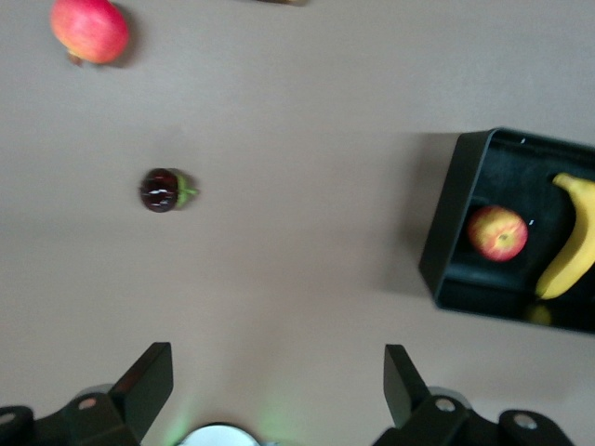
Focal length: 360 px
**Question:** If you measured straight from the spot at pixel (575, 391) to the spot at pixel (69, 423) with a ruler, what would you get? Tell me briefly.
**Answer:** It's about 82.1 cm.

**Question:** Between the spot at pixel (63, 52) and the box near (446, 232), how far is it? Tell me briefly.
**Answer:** Close to 57.1 cm.

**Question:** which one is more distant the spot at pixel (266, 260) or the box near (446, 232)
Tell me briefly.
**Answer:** It would be the spot at pixel (266, 260).

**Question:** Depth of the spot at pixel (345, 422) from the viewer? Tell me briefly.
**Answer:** Estimated at 66.7 cm.

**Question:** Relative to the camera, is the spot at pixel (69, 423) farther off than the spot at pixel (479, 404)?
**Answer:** nope

